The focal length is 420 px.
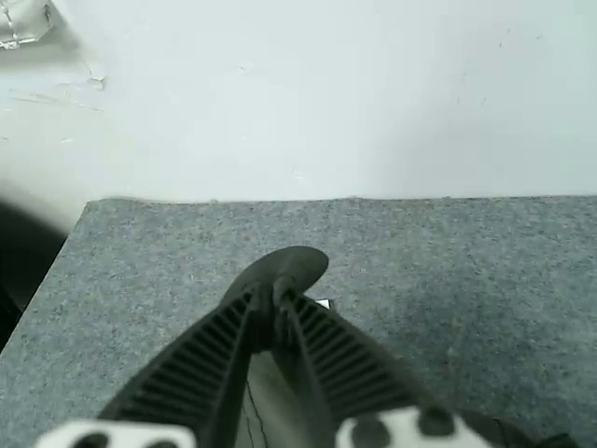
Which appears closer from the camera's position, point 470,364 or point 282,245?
point 470,364

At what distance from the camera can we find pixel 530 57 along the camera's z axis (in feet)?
1.159

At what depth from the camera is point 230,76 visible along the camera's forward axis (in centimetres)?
41.1

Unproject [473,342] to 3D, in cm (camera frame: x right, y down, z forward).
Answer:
(15.9, 10.5, 38.2)

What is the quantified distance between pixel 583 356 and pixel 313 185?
0.314 metres

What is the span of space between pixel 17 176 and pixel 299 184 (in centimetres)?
40.1

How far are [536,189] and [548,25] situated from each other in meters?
0.186

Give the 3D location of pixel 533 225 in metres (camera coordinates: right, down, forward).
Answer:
(0.247, 0.000, 0.444)

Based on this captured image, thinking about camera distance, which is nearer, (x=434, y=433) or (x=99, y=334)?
(x=434, y=433)

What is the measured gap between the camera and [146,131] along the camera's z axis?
48.3cm

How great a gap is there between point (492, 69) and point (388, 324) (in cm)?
24.8

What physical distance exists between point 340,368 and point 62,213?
661 millimetres

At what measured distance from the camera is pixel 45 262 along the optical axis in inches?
29.73

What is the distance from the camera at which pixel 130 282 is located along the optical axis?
498mm

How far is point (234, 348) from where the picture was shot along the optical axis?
102 millimetres

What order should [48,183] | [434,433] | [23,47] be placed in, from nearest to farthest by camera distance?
[434,433], [23,47], [48,183]

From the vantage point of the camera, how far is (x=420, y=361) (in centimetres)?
38.0

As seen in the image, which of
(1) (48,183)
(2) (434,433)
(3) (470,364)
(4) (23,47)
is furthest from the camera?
(1) (48,183)

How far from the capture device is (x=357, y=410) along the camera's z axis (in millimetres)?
82

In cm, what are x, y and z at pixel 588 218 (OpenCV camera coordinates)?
(30.0, -0.7, 43.5)

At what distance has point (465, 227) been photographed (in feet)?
1.504

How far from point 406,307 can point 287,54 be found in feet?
0.868

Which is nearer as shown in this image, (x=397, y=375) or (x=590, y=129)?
(x=397, y=375)
